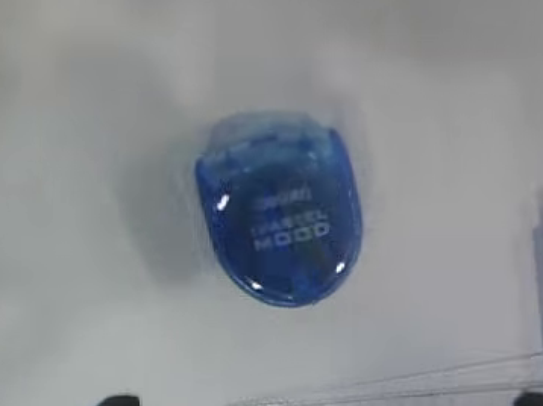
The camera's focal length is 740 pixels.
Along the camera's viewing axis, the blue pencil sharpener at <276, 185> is 167 mm out.
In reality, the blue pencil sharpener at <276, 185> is 35 mm wide.
